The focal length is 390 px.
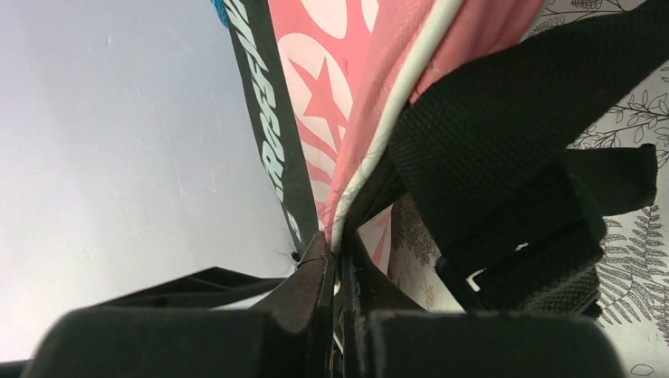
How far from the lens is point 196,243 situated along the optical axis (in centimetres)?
84.6

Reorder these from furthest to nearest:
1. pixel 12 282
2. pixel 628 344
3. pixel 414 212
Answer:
pixel 12 282 > pixel 414 212 > pixel 628 344

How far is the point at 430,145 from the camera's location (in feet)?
0.287

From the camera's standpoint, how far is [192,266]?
0.855m

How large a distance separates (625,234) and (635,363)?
2.51 inches

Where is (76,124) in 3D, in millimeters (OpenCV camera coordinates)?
(-467, -117, 712)

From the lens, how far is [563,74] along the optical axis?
82mm

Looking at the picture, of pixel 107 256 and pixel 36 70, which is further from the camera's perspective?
pixel 107 256

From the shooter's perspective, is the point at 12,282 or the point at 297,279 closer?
the point at 297,279

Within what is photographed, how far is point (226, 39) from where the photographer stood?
765 mm

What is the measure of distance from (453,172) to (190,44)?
772 mm

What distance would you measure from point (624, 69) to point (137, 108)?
0.800 metres

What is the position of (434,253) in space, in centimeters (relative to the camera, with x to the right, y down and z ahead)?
(8.5, 5.5, 33.4)

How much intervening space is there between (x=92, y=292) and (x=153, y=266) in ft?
0.401

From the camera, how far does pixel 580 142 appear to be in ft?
0.606

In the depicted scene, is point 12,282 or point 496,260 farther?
point 12,282

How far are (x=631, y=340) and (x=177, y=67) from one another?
77.9 cm

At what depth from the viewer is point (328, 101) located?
250mm

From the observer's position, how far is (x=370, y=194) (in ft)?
0.376

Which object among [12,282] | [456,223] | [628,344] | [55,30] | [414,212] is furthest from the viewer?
[12,282]

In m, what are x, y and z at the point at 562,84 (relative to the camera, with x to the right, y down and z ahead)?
(0.049, -0.022, 0.082)

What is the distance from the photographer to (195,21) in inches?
29.04

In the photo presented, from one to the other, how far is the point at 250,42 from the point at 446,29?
0.294 meters
